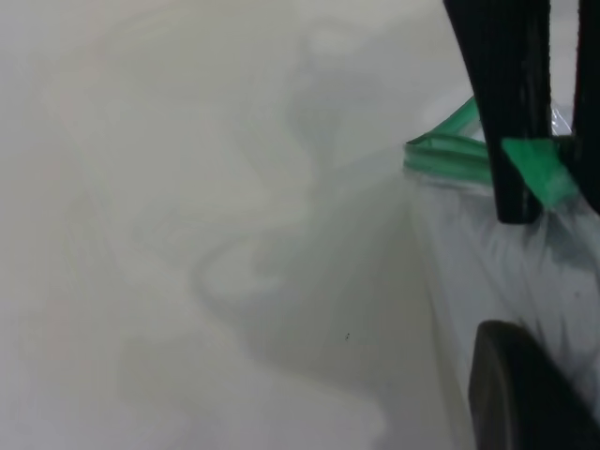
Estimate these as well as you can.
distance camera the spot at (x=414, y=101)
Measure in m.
roughly 0.366 metres
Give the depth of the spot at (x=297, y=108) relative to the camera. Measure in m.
roughly 0.372 metres
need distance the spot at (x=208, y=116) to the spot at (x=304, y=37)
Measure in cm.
roughly 9.4 centimetres
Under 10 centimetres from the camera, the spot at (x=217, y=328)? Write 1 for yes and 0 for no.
0
